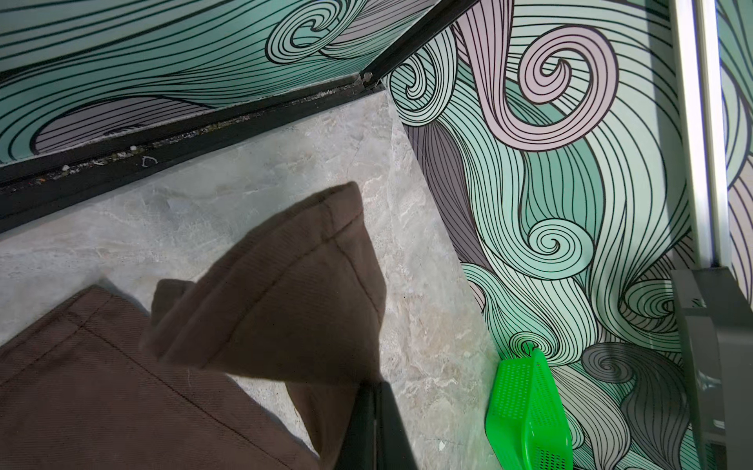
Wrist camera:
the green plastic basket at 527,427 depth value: 53.4 centimeters.
